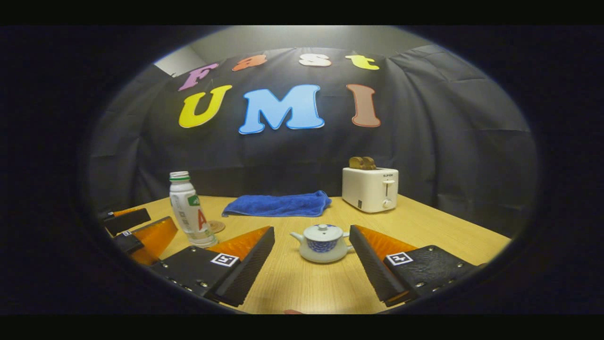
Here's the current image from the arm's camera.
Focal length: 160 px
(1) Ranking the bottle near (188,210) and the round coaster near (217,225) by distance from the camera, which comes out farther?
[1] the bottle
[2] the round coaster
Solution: [2]
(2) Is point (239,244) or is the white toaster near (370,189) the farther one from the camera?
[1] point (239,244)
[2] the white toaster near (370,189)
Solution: [2]
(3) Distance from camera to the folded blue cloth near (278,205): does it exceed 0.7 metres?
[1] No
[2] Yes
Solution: [1]
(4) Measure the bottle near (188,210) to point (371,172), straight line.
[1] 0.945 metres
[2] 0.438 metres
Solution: [2]
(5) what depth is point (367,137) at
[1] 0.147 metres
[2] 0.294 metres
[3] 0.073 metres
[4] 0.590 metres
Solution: [4]
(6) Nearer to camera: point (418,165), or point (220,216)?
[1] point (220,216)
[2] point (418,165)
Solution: [1]
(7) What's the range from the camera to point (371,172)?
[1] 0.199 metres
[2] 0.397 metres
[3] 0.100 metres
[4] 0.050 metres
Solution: [2]
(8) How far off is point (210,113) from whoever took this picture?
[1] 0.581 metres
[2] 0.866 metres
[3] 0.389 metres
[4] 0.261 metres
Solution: [1]
